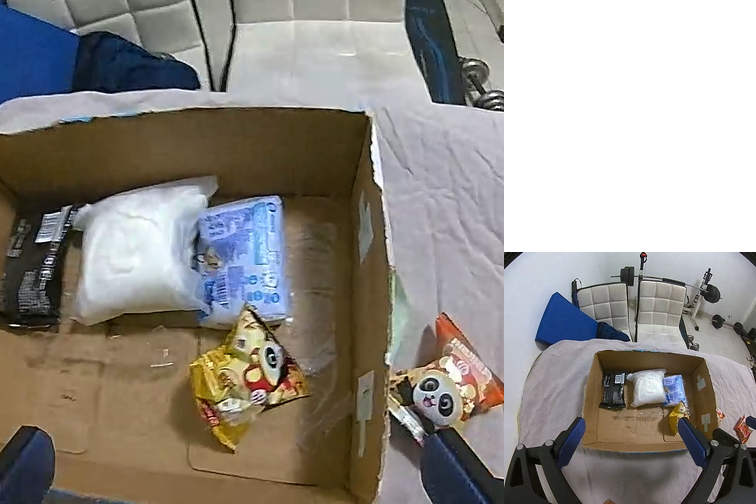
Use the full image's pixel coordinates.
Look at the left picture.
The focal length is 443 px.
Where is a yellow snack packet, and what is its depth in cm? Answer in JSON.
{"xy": [246, 380], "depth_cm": 28.8}
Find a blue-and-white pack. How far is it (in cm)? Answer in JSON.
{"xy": [246, 254], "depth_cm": 32.1}
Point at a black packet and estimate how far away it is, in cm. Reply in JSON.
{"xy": [34, 267], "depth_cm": 35.5}
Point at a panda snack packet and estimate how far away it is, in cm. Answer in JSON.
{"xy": [451, 380], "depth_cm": 27.3}
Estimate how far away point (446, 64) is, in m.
1.145
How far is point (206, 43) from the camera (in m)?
0.907
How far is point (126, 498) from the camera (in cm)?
21.3
